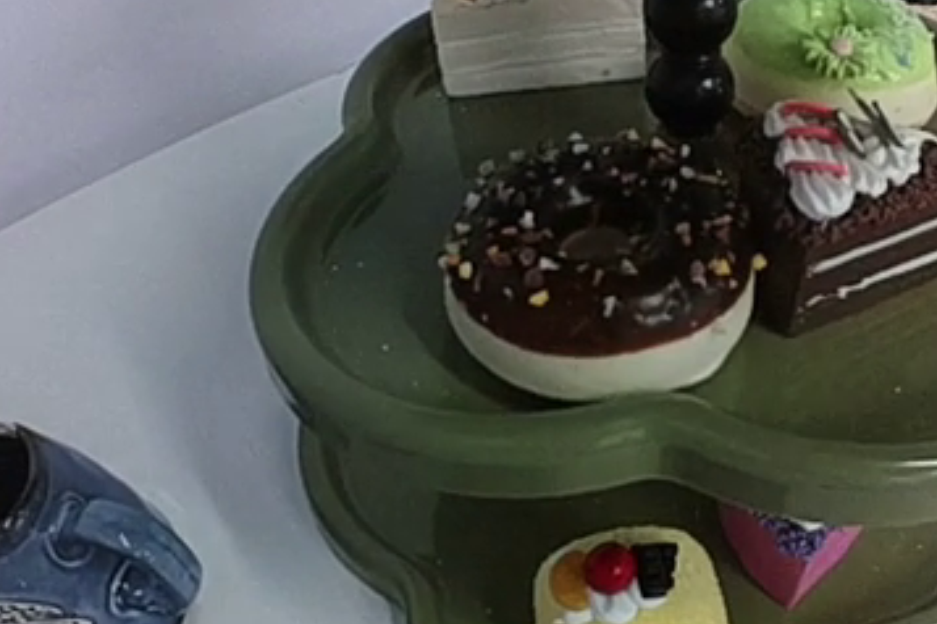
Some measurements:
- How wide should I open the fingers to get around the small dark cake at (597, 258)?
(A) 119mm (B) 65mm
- (B) 65mm
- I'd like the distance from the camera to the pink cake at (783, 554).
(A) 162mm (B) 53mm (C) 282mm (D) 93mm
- (C) 282mm
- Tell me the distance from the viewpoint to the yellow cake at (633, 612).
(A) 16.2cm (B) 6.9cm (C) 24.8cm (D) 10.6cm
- (C) 24.8cm
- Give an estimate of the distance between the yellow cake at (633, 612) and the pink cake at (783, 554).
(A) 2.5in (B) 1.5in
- (A) 2.5in
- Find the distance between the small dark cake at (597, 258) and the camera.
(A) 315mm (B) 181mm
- (B) 181mm
